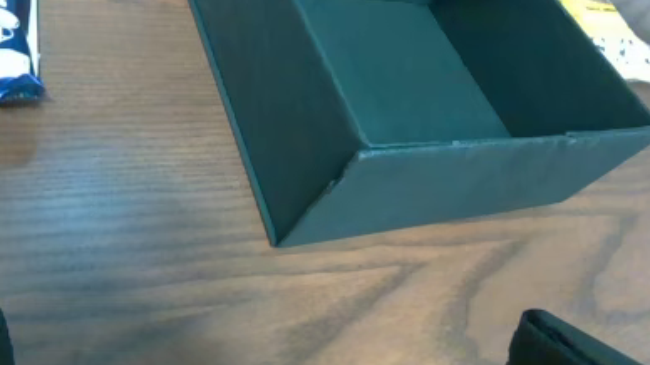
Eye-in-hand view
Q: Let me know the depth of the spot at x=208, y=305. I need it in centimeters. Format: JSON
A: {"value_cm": 22.1}
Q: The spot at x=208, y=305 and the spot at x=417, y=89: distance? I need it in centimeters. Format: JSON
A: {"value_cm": 20.6}
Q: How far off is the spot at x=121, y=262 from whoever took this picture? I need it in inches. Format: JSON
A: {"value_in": 8.4}
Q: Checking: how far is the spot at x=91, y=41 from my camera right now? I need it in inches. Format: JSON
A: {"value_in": 10.4}
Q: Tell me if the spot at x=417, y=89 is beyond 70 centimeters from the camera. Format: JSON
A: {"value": false}
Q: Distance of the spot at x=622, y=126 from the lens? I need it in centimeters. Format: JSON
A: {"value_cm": 31.0}
